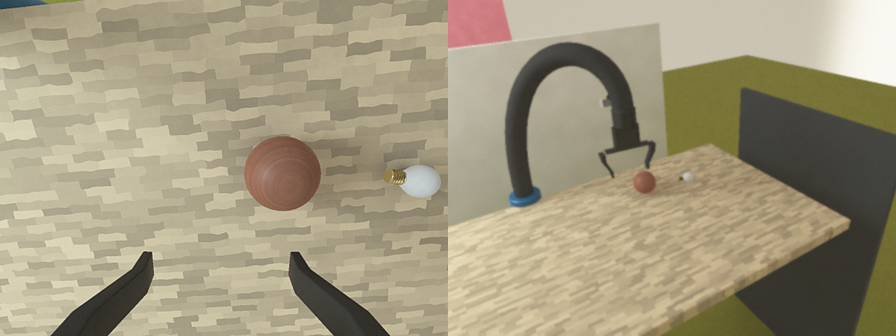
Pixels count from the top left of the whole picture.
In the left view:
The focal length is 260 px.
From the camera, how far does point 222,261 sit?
0.298 m

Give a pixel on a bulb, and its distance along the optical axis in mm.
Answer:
[415,180], 239 mm

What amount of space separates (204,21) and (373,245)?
29.2 centimetres

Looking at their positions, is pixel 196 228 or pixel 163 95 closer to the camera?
pixel 163 95

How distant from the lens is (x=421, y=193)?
241 mm

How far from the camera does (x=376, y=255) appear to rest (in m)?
0.295

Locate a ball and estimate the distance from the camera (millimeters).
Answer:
(282, 173), 198 millimeters

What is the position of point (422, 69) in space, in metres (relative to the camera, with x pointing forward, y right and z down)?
(0.235, 0.182, -0.090)

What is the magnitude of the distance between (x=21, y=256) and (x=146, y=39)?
280 mm

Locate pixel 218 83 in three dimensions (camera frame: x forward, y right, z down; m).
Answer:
(0.239, -0.006, -0.079)

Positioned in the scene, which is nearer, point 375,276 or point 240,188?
point 240,188

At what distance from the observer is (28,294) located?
31.3 centimetres

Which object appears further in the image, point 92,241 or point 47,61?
point 92,241

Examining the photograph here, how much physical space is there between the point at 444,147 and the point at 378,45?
124 mm

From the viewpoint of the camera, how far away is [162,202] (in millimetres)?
276

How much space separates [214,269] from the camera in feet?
0.987

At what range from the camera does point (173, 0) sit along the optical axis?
0.720 ft

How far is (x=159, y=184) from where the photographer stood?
0.884 ft

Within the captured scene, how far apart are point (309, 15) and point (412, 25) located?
92 mm
